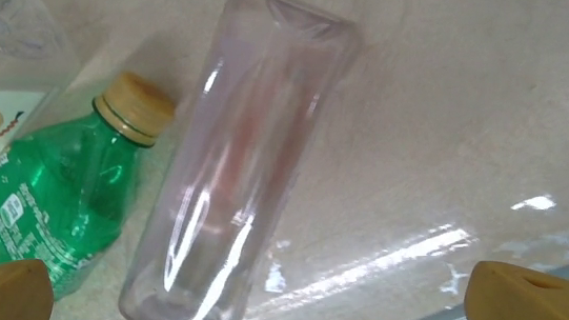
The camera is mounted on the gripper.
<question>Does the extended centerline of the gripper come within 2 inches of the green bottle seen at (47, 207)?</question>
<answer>no</answer>
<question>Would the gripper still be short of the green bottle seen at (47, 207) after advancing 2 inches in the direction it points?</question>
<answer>yes</answer>
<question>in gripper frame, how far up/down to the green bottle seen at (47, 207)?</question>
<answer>1.3 inches down</answer>
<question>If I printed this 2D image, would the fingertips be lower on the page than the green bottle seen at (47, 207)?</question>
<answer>yes</answer>
